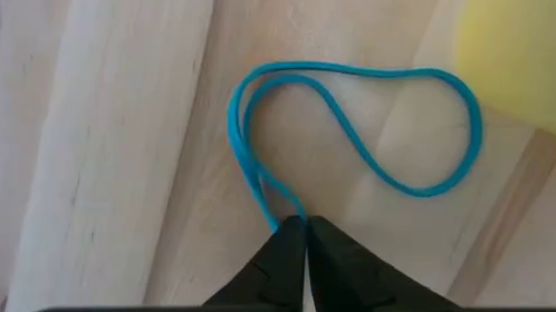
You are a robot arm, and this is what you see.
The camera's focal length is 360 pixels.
Prompt: Tell me the distance between the camera and the spot at (536, 158).
1) 0.104 meters 2) 0.070 meters 3) 0.048 meters
Response: 1

Prompt: Is the separation between the spot at (164, 234) and the camera under 0.05 meters?
1) No 2) Yes
Response: 1

Prompt: How far off is the spot at (24, 23) from whoever took this picture?
1) 0.054 meters 2) 0.084 meters 3) 0.130 meters
Response: 2

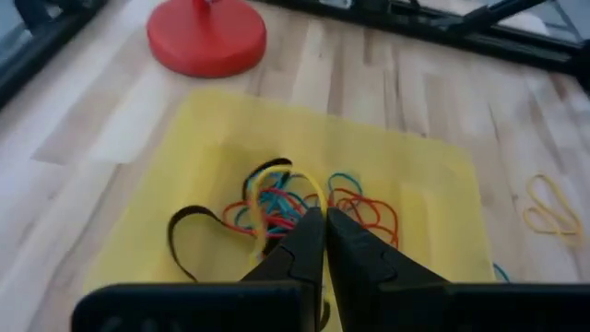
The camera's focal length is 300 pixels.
Prompt: Tell me the distance between the camera and the spot at (269, 294).
1) 0.071 meters 2) 0.034 meters 3) 0.017 meters
Response: 2

Prompt: Is the separation between the spot at (431, 90) and the camera under 0.24 meters?
1) Yes 2) No
Response: 2

Prompt: How far off is the spot at (437, 54) from whoever took this picture?
1) 0.460 meters 2) 1.003 meters 3) 4.766 meters 4) 2.186 meters
Response: 1

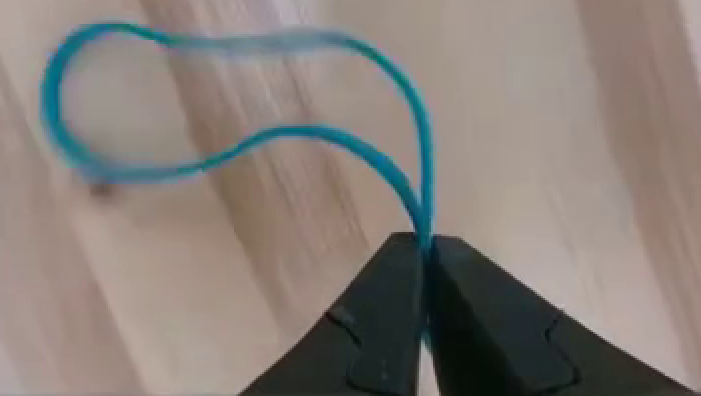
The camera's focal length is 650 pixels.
Prompt: Tell me the distance between the camera and the spot at (506, 77).
1) 0.065 meters 2) 0.126 meters
Response: 2

Prompt: Is the separation between the spot at (286, 85) and the camera under 0.078 meters?
1) Yes 2) No
Response: 2

Prompt: How far off is the spot at (626, 17) from whoever took this picture?
1) 0.263 meters 2) 0.121 meters
Response: 2

